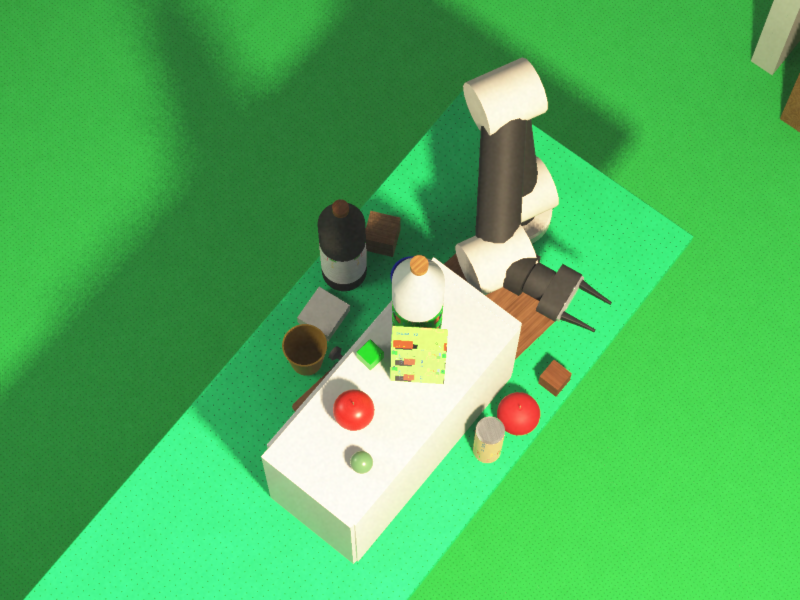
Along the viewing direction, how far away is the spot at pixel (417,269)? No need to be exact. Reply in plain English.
About 3.1m from the camera.
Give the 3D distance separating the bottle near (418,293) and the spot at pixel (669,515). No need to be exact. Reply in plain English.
It's about 1.3m.
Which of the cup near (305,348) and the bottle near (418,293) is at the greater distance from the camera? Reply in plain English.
The farther one is the cup.
